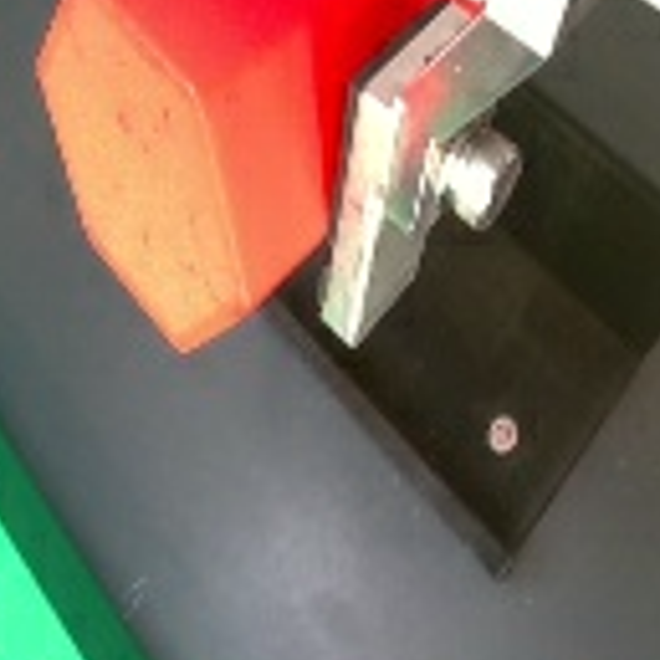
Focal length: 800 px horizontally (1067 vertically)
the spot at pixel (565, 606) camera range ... 30 cm.
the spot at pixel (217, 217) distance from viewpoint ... 12 cm.
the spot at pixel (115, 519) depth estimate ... 33 cm.
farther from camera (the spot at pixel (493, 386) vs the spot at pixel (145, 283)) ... The spot at pixel (493, 386).
